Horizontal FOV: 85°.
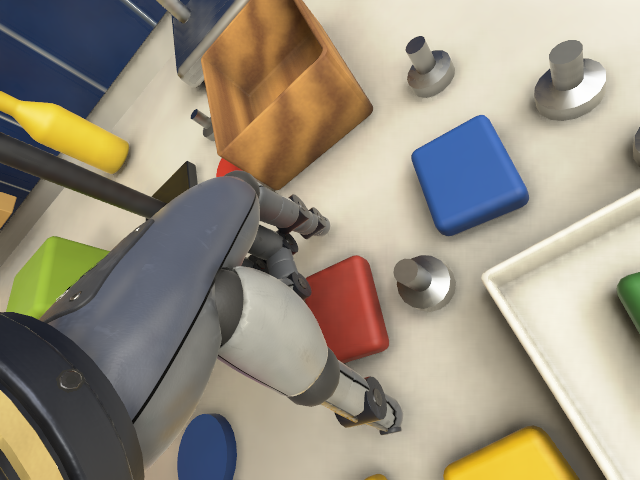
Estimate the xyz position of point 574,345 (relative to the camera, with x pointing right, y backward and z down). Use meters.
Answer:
(0.101, -0.137, 0.042)

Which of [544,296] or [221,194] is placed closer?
[221,194]

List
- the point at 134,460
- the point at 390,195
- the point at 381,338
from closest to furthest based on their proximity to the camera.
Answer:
1. the point at 134,460
2. the point at 381,338
3. the point at 390,195

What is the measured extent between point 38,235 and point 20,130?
24.8 cm

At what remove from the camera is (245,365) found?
10.1cm

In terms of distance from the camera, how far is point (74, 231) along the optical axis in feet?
1.846

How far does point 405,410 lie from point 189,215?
13.8 centimetres

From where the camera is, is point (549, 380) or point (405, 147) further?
point (405, 147)

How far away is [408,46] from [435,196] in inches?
3.79

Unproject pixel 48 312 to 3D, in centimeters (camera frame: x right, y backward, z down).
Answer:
(-6.5, -8.3, 1.7)

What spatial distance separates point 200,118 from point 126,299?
322 millimetres

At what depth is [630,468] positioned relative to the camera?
11.8 cm

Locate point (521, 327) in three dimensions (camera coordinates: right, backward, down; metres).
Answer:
(0.080, -0.137, 0.035)

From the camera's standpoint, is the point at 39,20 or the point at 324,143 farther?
the point at 39,20

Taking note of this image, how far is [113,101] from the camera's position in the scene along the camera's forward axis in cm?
76.0

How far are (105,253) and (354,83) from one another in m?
0.333

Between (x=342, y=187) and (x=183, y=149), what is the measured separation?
10.24 inches

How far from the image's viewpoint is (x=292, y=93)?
21.6 cm

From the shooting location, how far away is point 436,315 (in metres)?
0.175

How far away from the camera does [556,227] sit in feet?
0.512

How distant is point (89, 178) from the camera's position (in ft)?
0.976

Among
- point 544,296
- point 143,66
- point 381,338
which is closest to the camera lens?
point 544,296

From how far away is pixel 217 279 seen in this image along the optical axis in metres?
0.097
